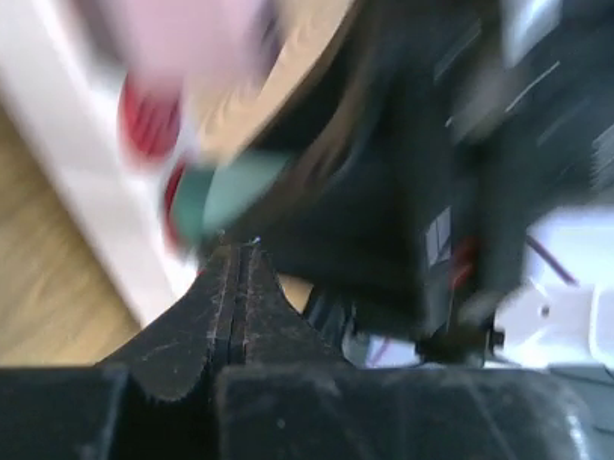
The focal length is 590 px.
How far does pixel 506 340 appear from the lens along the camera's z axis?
0.443m

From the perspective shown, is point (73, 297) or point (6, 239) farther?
point (73, 297)

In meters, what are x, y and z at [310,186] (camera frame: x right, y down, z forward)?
(0.001, -0.011, 0.153)

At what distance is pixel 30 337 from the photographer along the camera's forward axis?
226mm

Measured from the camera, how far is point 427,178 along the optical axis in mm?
133

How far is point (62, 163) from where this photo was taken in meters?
0.193

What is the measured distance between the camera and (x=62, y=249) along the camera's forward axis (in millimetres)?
236

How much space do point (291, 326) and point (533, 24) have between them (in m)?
0.077

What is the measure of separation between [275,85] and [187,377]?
33.3 cm

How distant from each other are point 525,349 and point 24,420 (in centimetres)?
44.2

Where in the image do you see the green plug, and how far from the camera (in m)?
(231,190), 0.195 m

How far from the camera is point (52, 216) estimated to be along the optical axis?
9.00 inches

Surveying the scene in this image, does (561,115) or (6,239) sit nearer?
(561,115)

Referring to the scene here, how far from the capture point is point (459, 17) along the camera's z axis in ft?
0.365

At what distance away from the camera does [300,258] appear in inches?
7.03

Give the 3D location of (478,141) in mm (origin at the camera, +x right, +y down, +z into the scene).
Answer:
(37, -19, 129)

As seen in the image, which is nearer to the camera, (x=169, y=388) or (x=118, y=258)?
(x=169, y=388)

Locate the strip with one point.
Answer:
[3,52]

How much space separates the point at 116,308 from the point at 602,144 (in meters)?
0.215
